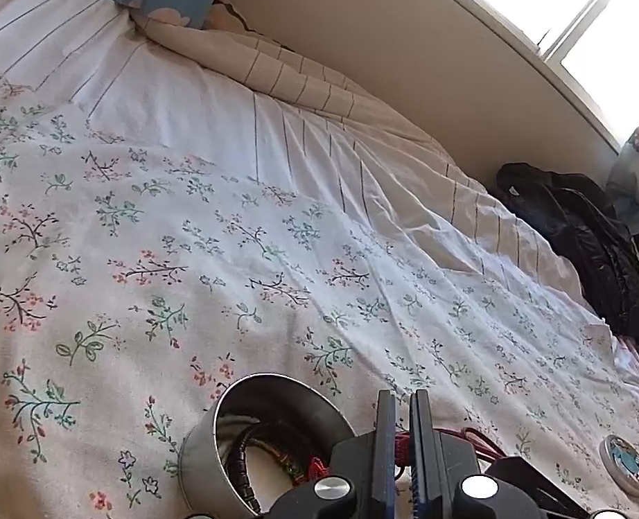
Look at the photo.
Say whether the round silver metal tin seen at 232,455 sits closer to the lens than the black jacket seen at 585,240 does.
yes
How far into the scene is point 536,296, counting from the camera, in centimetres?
I'd estimate 71 cm.
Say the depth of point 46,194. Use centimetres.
31 cm, roughly.
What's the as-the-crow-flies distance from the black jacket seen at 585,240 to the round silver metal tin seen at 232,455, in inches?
My estimate is 38 in.
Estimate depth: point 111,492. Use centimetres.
Looks like 17 cm.
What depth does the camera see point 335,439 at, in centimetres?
I'd estimate 25 cm.
